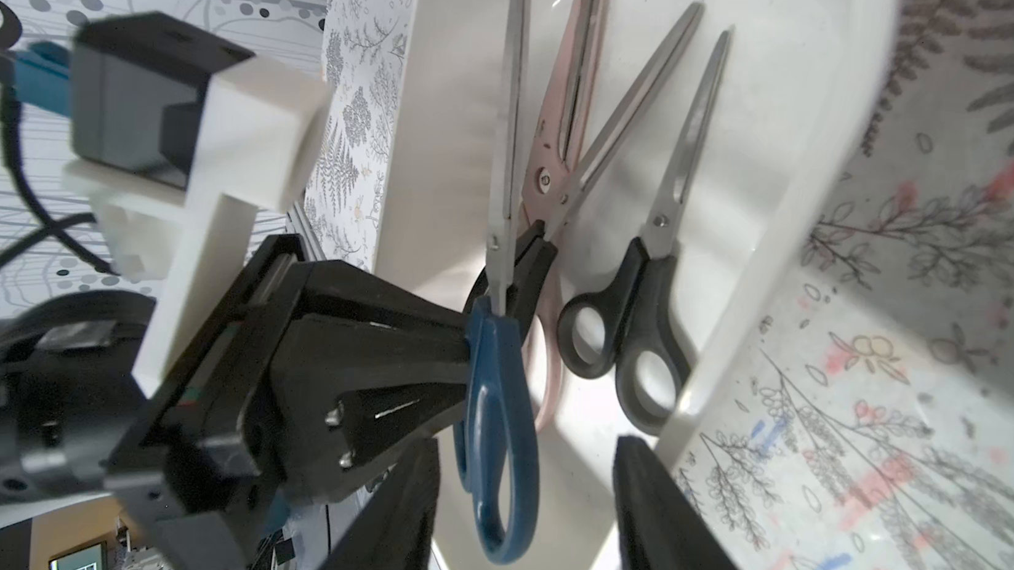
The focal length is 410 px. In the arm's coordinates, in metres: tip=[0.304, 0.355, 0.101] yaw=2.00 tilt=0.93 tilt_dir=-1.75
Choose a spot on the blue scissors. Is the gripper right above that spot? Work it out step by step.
Blue scissors: pixel (496, 433)
Spot straight below the gripper: (693, 378)
Error right in the image ≈ -0.027 m
Error up in the image ≈ -0.007 m
Image right, in the arm's axes = (cos(yaw), sin(yaw)) = (cos(2.00), sin(2.00)) = (-0.416, 0.909)
Image up, in the arm's axes = (-sin(yaw), cos(yaw)) = (-0.909, -0.416)
Move = error right × image right + error up × image up = -0.027 × (-0.416, 0.909) + (-0.007) × (-0.909, -0.416) = (0.018, -0.022) m
Goal = tip + move = (0.304, 0.355) + (0.018, -0.022) = (0.322, 0.333) m
Distance to move = √(0.018² + (-0.022)²) = 0.028 m
Lined up (within 0.02 m)? 0.028 ≥ 0.02, so no
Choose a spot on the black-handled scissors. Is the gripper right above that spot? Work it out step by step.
Black-handled scissors: pixel (631, 307)
Spot straight below the gripper: (693, 378)
Error right in the image ≈ -0.023 m
Error up in the image ≈ 0.022 m
Image right, in the arm's axes = (cos(yaw), sin(yaw)) = (cos(2.00), sin(2.00)) = (-0.416, 0.909)
Image up, in the arm's axes = (-sin(yaw), cos(yaw)) = (-0.909, -0.416)
Move = error right × image right + error up × image up = -0.023 × (-0.416, 0.909) + 0.022 × (-0.909, -0.416) = (-0.010, -0.030) m
Goal = tip + move = (0.304, 0.355) + (-0.010, -0.030) = (0.294, 0.325) m
Distance to move = √((-0.010)² + (-0.030)²) = 0.032 m
Lined up (within 0.02 m)? 0.032 ≥ 0.02, so no
